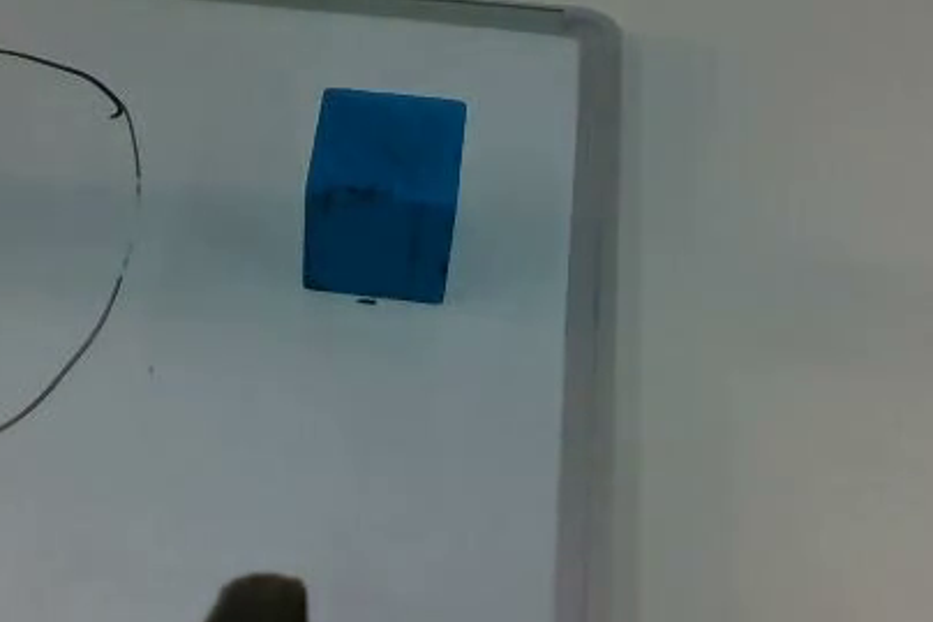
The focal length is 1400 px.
> What would you say the width of the blue cube at (384, 195) is?
(A) 4.9 cm
(B) 10.1 cm
A
> How long is the blue cube at (384, 195) at its longest point?
(A) 7.0 cm
(B) 13.8 cm
A
> Depth to the whiteboard at (326, 509), please.
(A) 23.2 cm
(B) 12.6 cm
(C) 6.9 cm
(D) 42.7 cm
D
